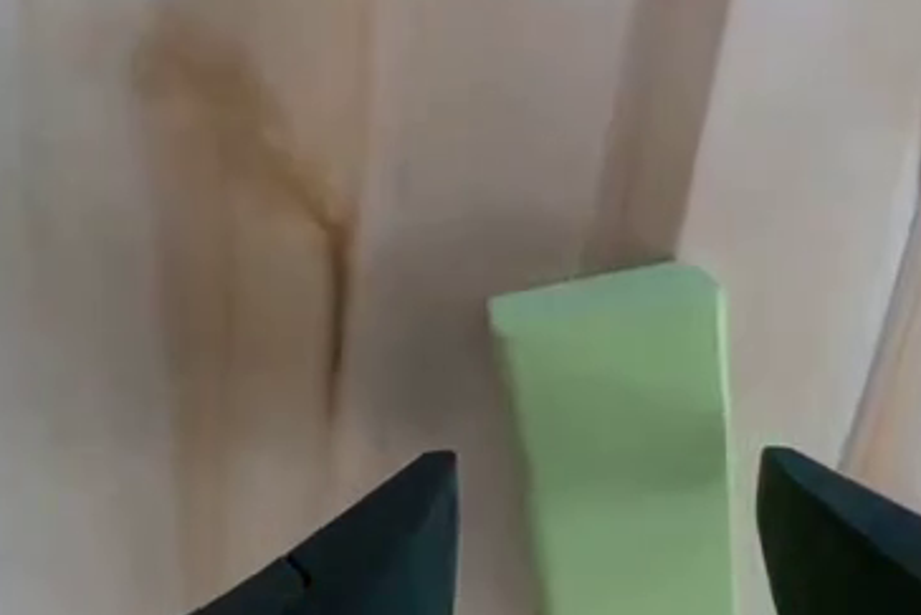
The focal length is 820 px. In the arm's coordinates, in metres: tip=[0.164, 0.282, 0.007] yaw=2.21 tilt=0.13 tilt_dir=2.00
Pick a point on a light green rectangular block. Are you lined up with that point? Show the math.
Light green rectangular block: at (616, 494)
Going straight down, the gripper lands at: (608, 450)
Error right in the image ≈ 0.001 m
Error up in the image ≈ -0.008 m
Image right, in the arm's axes = (cos(yaw), sin(yaw)) = (cos(2.21), sin(2.21)) = (-0.597, 0.803)
Image up, in the arm's axes = (-sin(yaw), cos(yaw)) = (-0.803, -0.597)
Move = error right · image right + error up · image up = 0.001 · (-0.597, 0.803) + (-0.008) · (-0.803, -0.597) = (0.006, 0.006) m
Target = tip + move = (0.164, 0.282) + (0.006, 0.006) = (0.170, 0.288) m
Length of the move = √(0.006² + 0.006²) = 0.008 m
Lined up (within 0.02 m)? 0.008 < 0.02, so yes
